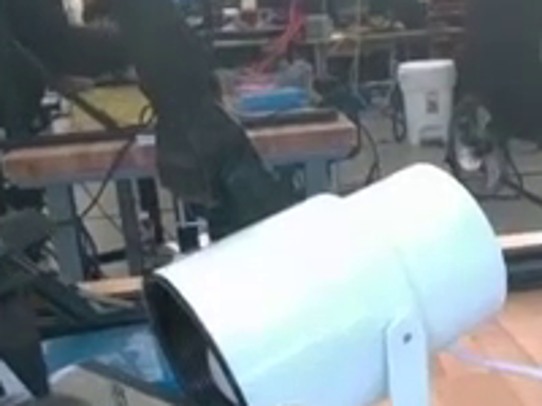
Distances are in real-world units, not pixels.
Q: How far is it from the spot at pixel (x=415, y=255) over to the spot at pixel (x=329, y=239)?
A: 4.0cm
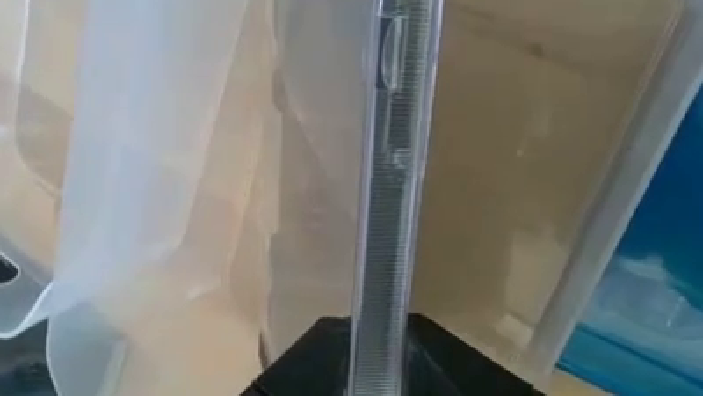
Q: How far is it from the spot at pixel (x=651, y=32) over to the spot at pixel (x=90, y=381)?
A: 28.9cm
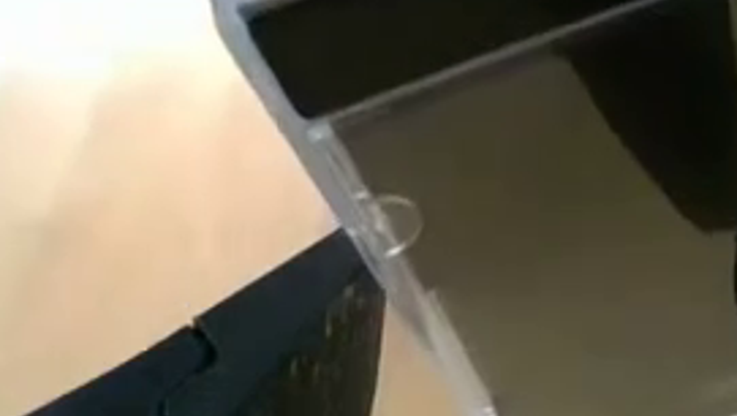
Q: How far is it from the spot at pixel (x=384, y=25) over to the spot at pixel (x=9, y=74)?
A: 31.1cm
